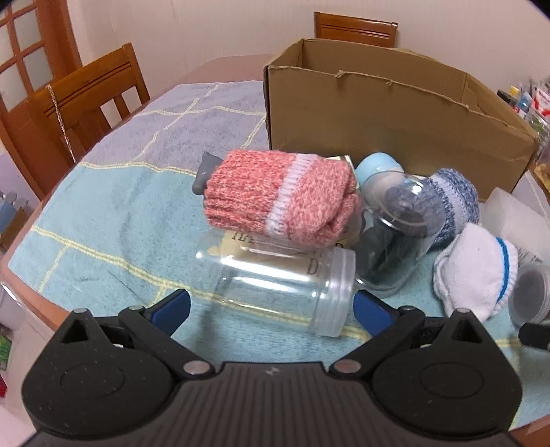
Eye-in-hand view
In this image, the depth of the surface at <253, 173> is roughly 14.6cm.
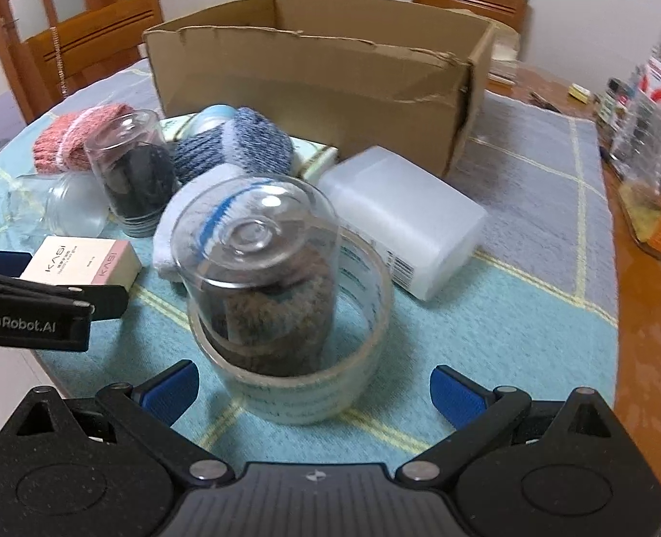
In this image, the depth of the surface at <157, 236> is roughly 18.6cm.
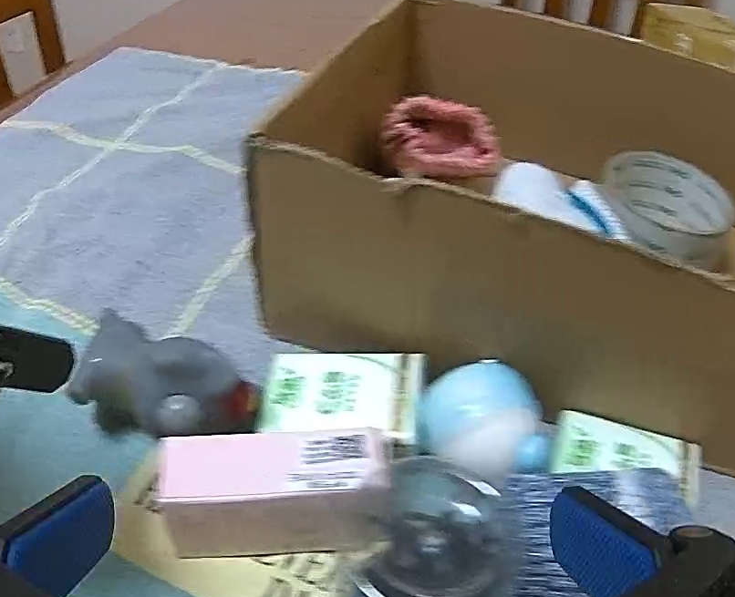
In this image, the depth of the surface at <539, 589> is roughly 20.8cm.
